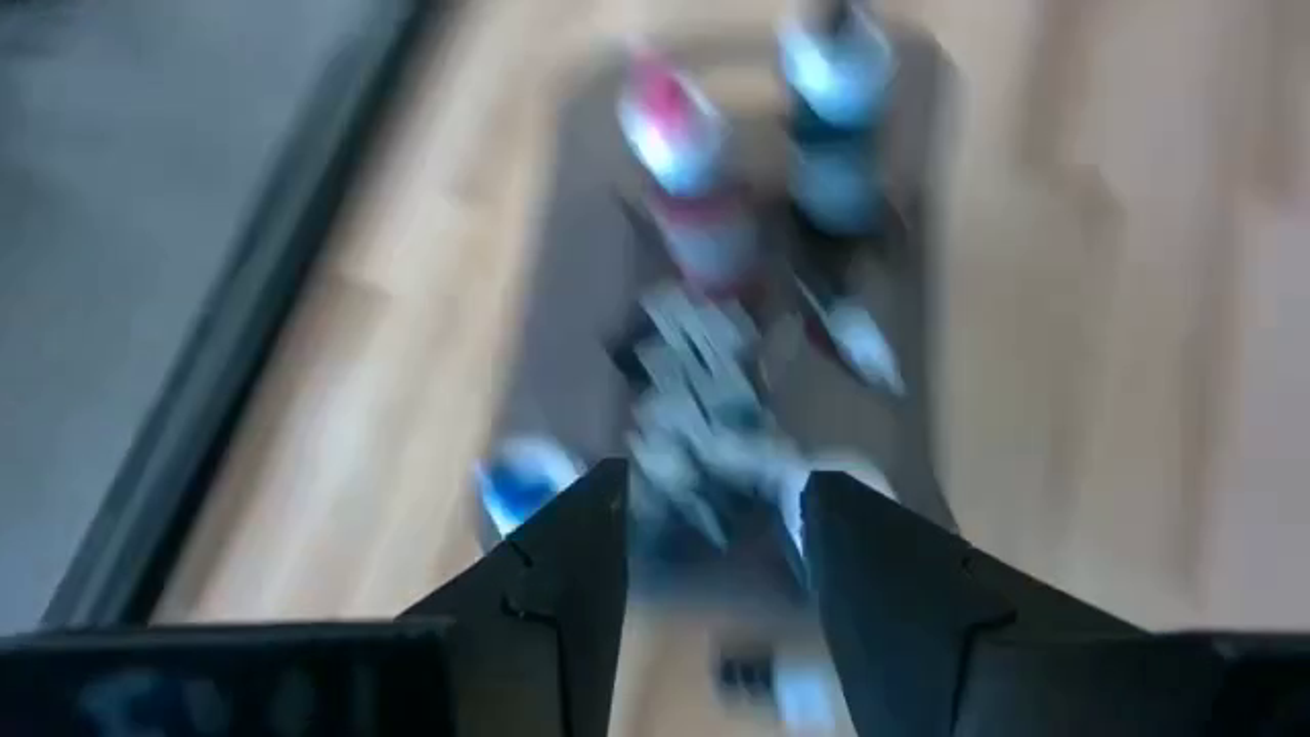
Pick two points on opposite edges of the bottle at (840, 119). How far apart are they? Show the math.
Real span ≈ 3.1 cm
Edges: (791, 119), (881, 119)
Apparent span = 881 - 791 = 90 px
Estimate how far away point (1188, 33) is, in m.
0.34
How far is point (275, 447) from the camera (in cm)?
31.5
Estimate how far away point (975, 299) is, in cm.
29.2
